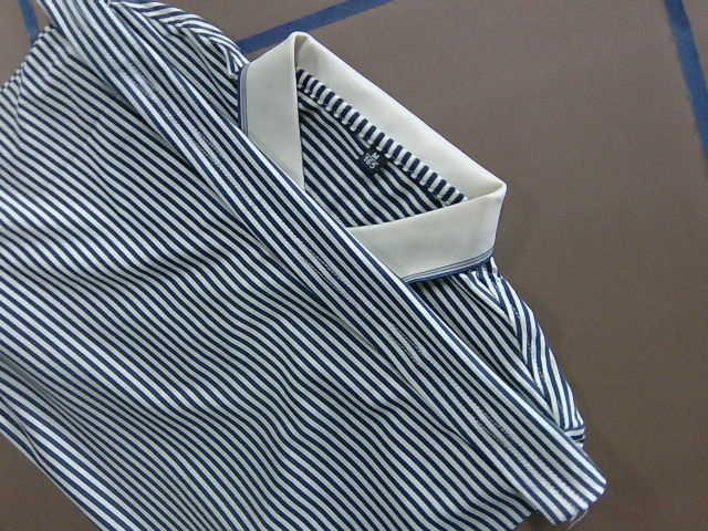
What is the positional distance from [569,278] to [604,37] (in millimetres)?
142

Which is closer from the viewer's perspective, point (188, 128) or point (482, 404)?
point (482, 404)

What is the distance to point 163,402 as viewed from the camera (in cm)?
32.1

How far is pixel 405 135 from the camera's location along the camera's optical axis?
11.41 inches

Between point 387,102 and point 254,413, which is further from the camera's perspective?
point 254,413

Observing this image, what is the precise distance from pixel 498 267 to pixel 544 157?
70 mm

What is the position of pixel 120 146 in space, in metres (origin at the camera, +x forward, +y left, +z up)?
(0.320, 0.147, 0.074)

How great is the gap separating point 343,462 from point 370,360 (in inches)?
2.52

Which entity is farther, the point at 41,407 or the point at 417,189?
the point at 41,407

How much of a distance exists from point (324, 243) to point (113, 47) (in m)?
0.174

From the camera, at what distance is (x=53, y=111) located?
0.328 m

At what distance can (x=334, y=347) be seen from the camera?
298 mm

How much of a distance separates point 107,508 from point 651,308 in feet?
1.174

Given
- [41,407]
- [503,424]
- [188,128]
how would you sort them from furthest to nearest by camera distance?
[41,407] → [188,128] → [503,424]

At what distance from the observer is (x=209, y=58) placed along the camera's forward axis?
30.7cm

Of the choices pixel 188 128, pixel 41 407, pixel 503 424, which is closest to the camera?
pixel 503 424

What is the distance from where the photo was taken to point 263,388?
0.309 metres

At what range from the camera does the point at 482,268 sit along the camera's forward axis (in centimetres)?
28.5

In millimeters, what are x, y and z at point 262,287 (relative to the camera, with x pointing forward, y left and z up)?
(303, 55, -14)

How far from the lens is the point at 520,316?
28.2cm

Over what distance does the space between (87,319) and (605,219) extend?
0.326 m

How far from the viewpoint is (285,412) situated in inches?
12.09

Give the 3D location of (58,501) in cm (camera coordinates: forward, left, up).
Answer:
(36.6, 21.4, -17.1)
